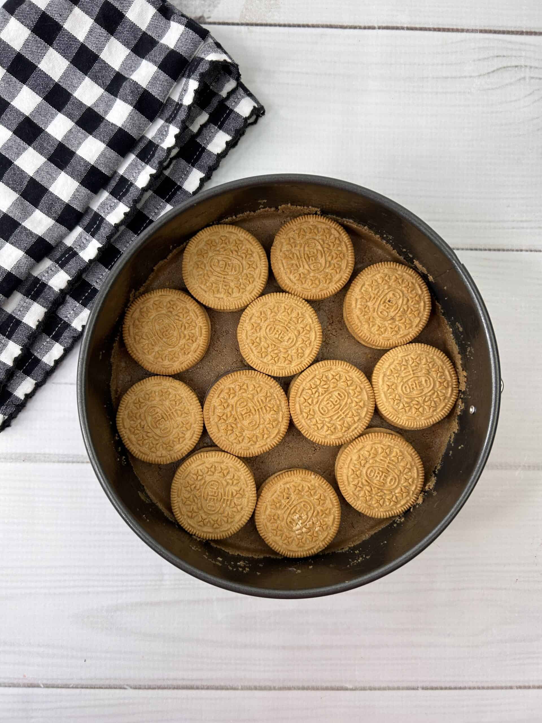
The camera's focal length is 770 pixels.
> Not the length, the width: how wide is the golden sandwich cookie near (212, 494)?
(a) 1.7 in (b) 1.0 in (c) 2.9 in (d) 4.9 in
(a) 1.7 in
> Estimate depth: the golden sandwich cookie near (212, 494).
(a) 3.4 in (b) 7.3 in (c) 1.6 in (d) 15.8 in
(d) 15.8 in
